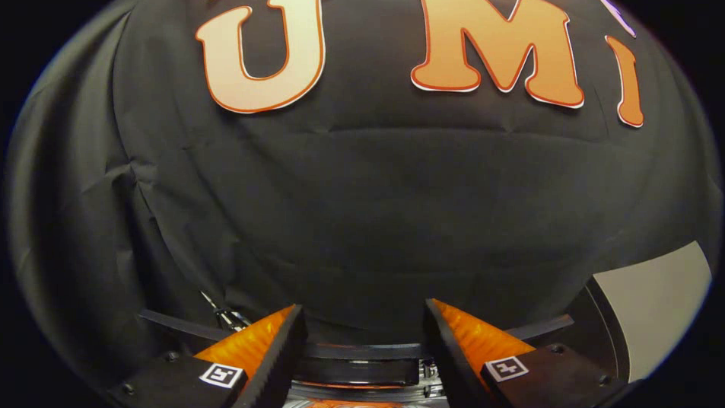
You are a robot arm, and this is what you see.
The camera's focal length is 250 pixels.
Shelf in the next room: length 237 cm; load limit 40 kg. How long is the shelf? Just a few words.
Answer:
237 cm
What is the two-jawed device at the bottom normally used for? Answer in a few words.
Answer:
gripping and picking up objects
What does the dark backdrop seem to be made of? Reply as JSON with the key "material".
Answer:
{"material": "fabric"}
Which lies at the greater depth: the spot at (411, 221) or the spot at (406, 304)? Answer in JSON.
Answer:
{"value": "spot at (406, 304)"}
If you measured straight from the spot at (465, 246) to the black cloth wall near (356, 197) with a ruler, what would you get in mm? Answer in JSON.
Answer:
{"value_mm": 291}
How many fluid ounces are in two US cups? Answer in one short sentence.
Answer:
Two US cups hold 16 US fluid ounces.
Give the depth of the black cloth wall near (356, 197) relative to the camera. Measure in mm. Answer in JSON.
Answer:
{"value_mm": 514}
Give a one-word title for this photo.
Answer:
Letters
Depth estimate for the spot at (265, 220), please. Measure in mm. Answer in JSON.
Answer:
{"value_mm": 588}
